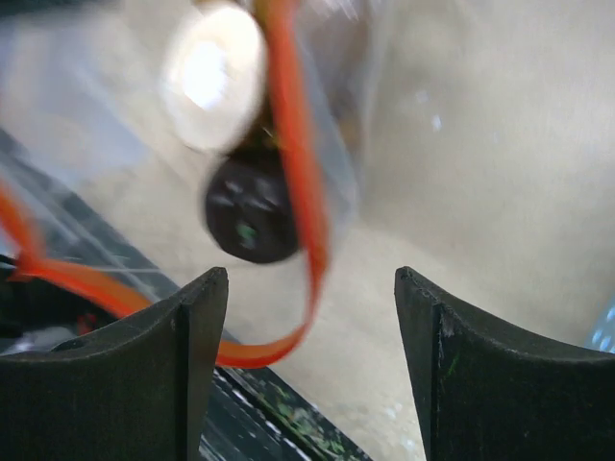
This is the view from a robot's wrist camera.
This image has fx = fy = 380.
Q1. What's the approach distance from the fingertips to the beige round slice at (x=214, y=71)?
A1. 0.091 m

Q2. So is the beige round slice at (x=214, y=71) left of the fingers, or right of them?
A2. left

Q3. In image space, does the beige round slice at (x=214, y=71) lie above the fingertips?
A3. yes

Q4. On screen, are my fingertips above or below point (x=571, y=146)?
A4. below

